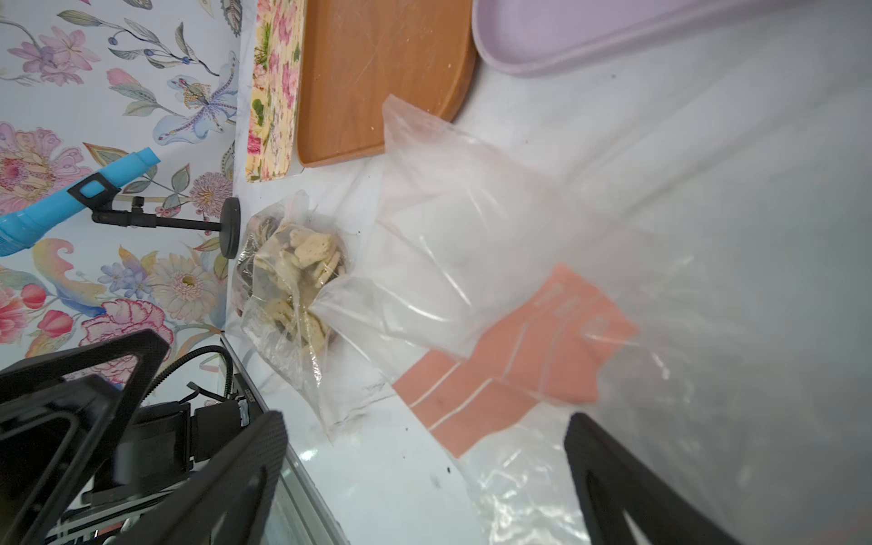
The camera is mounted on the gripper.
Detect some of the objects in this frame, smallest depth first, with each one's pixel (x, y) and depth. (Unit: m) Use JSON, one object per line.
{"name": "purple plastic tray", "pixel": [515, 37], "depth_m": 0.125}
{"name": "brown plastic tray", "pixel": [357, 54], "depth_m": 0.231}
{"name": "bag of dried food", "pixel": [289, 269], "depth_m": 0.243}
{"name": "floral box", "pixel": [279, 30], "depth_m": 0.394}
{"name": "black microphone stand", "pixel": [228, 228], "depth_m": 0.562}

